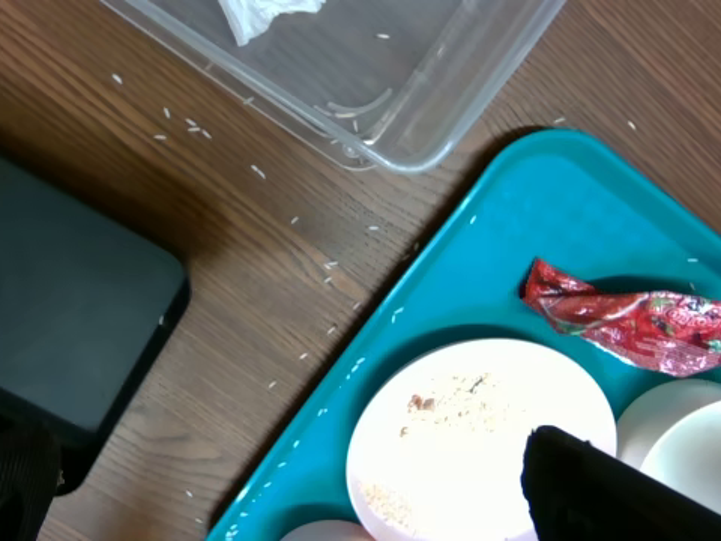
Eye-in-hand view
Operator: Would going 440 mm forward leave the gripper's fingertips short of the red foil wrapper? True or false?
Robot: false
Operator: In the photo, does the white bowl located at (482, 505) need to be moved right or left to come in line with the stationary gripper?
Robot: left
Operator: In this image, would the red foil wrapper be right or left of the white bowl located at (482, 505)?
Robot: right
Operator: Starting from the red foil wrapper, which way in the image do you go to reach the white bowl located at (482, 505): up or down?
Robot: down
